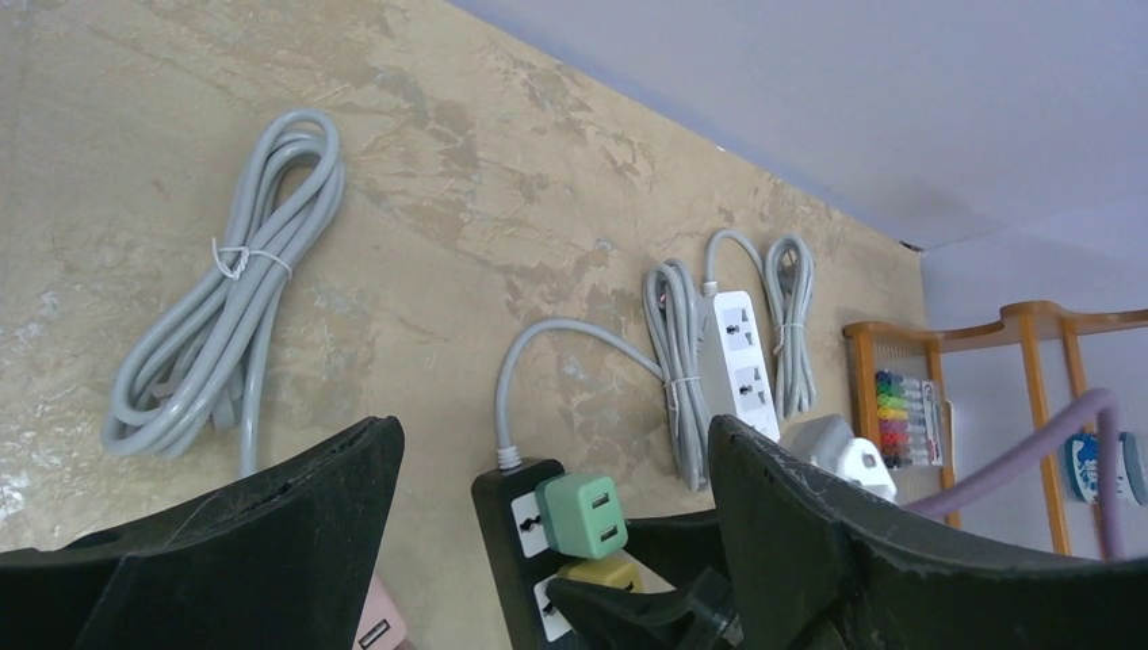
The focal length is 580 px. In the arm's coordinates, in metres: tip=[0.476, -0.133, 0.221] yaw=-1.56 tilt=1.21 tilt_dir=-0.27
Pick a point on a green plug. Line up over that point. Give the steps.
Green plug: pixel (585, 515)
Going straight down, the gripper lands at: (340, 465)
Offset right in the image ≈ 0.107 m
Offset up in the image ≈ -0.025 m
Image right, in the arm's axes = (cos(yaw), sin(yaw)) = (cos(-1.56), sin(-1.56)) = (0.011, -1.000)
Image up, in the arm's axes = (-sin(yaw), cos(yaw)) = (1.000, 0.011)
Move = offset right × image right + offset up × image up = 0.107 × (0.011, -1.000) + (-0.025) × (1.000, 0.011) = (-0.024, -0.107) m
Target = tip + move = (0.476, -0.133) + (-0.024, -0.107) = (0.452, -0.240) m
Distance to move = √((-0.024)² + (-0.107)²) = 0.110 m
Lined up before the move (within 0.02 m)? 0.110 ≥ 0.02, so no
